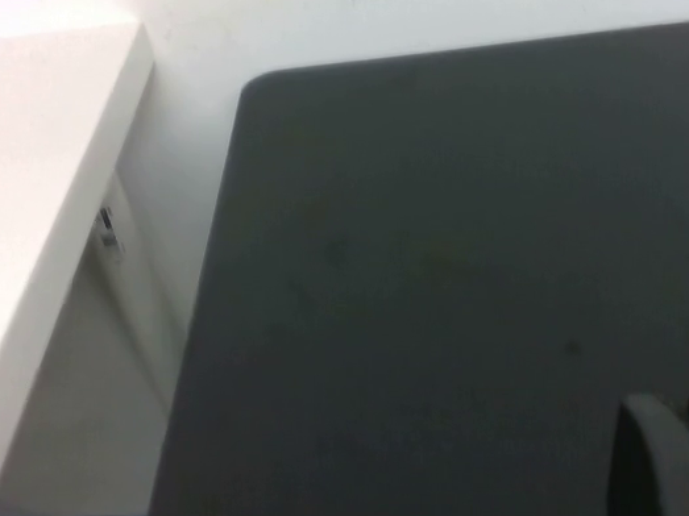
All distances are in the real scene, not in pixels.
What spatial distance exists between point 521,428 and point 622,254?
0.146 metres

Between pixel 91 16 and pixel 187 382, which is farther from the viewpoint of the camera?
pixel 91 16

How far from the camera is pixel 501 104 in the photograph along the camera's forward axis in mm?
634

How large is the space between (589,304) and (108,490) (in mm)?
1121

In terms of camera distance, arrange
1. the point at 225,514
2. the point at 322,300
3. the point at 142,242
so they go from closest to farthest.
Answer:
1. the point at 225,514
2. the point at 322,300
3. the point at 142,242

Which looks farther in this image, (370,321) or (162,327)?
(162,327)

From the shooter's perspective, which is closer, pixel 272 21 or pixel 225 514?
pixel 225 514

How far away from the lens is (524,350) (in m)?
0.436

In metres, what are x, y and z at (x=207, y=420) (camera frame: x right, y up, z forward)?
(-0.072, -0.086, 0.430)

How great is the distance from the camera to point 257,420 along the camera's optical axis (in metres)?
0.425

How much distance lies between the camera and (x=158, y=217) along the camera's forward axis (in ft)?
2.915

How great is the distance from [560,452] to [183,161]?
1.835ft

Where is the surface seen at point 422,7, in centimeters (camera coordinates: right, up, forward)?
(6.8, 21.9, 69.7)

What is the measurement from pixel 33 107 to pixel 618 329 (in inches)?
18.46

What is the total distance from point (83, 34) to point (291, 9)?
7.48 inches

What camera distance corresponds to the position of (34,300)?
18.59 inches

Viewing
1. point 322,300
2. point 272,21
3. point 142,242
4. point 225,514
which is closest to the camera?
point 225,514

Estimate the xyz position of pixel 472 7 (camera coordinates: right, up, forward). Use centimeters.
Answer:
(11.1, 21.9, 69.4)

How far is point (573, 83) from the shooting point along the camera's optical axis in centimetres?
64.4

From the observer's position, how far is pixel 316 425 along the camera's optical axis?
16.42 inches

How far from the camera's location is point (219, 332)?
481 mm

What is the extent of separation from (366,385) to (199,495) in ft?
0.334

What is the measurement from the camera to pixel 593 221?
0.511 m
